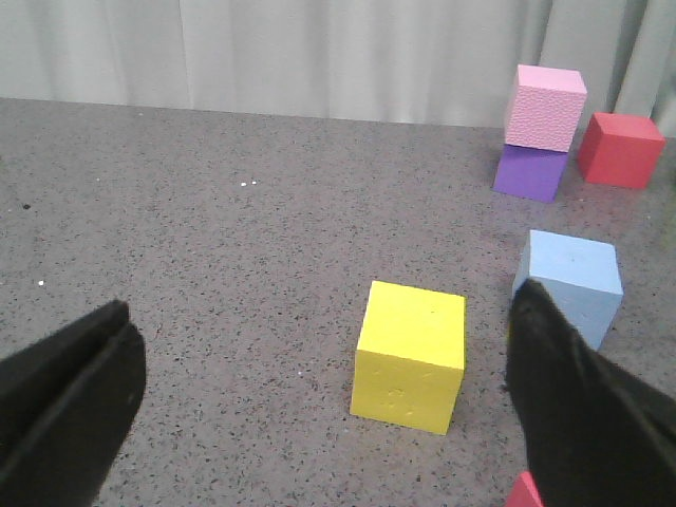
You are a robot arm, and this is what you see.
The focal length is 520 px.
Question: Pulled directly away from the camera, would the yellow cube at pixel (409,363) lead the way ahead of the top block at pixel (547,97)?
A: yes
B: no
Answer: B

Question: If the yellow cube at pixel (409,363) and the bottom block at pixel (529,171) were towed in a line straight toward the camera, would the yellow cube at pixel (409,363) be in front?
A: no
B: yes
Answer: B

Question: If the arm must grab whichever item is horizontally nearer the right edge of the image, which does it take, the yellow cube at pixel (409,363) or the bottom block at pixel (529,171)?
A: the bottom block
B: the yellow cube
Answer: A

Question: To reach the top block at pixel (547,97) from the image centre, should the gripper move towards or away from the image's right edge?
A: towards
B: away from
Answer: A

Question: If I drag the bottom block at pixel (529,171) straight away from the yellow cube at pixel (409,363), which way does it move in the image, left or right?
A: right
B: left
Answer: A

